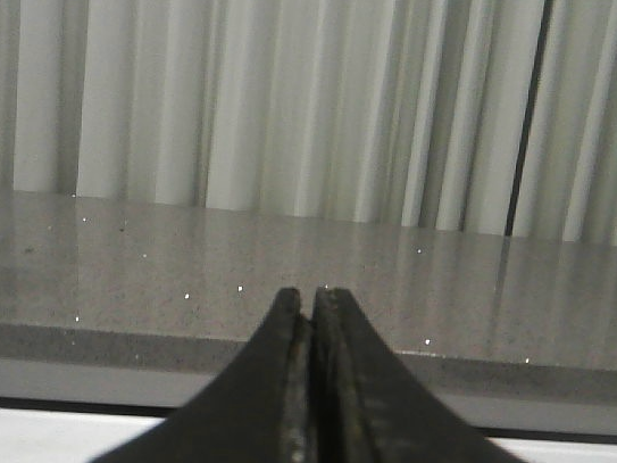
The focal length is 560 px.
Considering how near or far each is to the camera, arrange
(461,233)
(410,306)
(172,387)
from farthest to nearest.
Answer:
1. (461,233)
2. (410,306)
3. (172,387)

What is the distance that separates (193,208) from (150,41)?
0.35m

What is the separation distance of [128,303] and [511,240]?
32.81 inches

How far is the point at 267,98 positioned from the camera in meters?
1.20

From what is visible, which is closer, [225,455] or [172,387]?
[225,455]

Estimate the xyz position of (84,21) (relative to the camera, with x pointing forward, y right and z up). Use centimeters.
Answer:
(112.1, -45.1, 42.4)

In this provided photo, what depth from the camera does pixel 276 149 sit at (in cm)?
122.5

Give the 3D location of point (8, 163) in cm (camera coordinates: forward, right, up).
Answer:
(120.2, -63.7, 14.6)

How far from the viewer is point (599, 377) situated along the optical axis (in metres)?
0.63

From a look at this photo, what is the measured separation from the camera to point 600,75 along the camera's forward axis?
1152mm

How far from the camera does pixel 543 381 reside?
62.4cm

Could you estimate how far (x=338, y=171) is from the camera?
1.24 meters

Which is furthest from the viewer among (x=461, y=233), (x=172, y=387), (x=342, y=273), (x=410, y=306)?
(x=461, y=233)

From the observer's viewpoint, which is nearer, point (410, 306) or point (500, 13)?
point (410, 306)

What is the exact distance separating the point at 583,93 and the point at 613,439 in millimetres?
778

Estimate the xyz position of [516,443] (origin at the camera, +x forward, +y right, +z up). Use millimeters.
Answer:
(642, 234, -237)

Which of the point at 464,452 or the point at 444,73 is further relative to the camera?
the point at 444,73

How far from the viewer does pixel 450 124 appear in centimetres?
119.4

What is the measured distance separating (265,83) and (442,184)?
44.8cm

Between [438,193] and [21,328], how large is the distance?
89.1cm

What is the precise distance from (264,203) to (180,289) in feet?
1.78

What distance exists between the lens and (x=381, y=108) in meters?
1.16

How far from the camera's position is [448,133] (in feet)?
3.94
